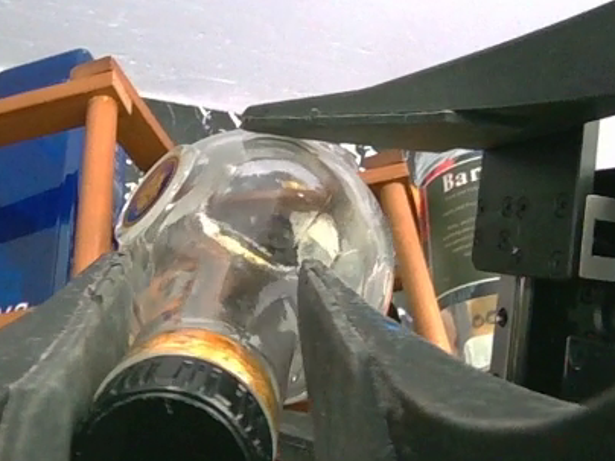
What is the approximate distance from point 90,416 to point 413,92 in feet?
0.371

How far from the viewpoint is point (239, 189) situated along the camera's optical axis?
0.177 m

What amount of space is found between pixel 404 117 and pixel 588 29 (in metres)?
0.046

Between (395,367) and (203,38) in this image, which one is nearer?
(395,367)

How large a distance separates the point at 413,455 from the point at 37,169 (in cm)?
28.2

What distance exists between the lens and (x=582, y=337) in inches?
6.70

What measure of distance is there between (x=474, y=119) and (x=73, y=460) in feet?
0.389

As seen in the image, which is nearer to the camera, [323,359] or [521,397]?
[521,397]

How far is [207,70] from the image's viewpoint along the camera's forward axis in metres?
0.610

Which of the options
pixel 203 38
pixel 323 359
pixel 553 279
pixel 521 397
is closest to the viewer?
pixel 521 397

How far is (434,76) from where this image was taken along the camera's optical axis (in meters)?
0.167

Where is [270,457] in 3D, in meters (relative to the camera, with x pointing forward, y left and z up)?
(0.102, 0.006, -0.035)

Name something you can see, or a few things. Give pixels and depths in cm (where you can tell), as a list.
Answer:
- blue bottle (31, 204): 29.6 cm
- brown wooden lattice (99, 107): 25.7 cm
- clear round wine bottle (259, 216)

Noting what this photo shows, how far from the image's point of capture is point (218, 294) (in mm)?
146

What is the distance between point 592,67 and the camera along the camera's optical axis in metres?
0.141

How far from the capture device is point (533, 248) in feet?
0.617

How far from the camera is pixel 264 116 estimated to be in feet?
0.622

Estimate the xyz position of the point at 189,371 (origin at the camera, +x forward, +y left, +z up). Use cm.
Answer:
(9.9, 1.8, -2.1)
